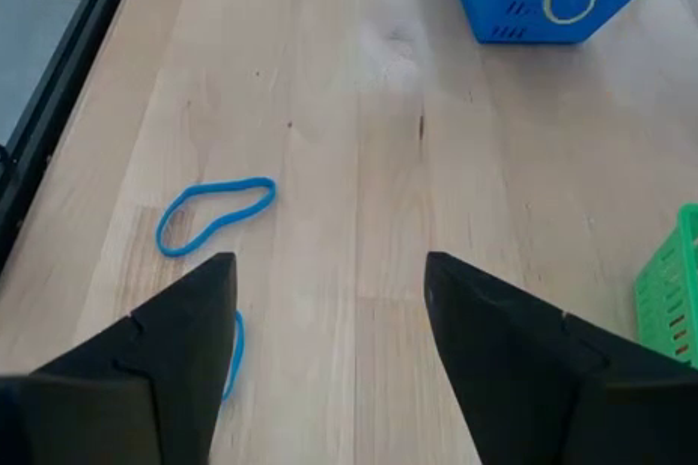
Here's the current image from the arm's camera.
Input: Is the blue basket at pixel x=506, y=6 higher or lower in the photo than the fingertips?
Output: The blue basket at pixel x=506, y=6 is higher in the photo.
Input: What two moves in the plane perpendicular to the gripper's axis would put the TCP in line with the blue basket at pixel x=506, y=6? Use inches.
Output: The gripper should go 5.5 in to the right and 2.2 in up.
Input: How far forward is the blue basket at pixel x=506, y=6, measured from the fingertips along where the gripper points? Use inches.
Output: About 10.7 in along the axis.
